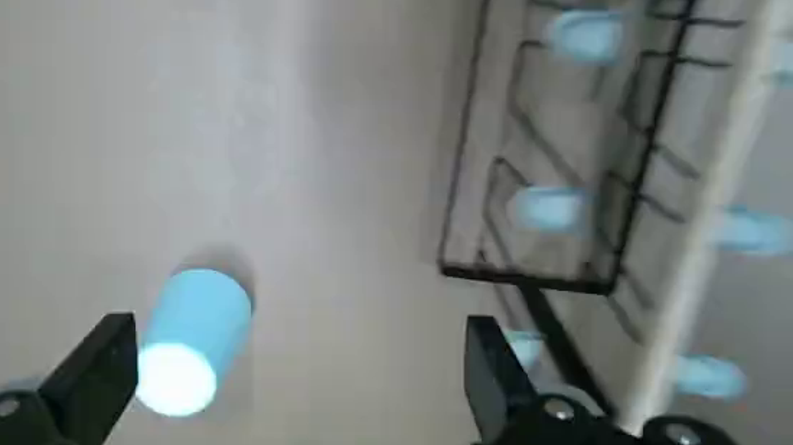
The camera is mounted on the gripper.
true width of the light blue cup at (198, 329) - 0.06 m
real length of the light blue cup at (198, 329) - 0.10 m
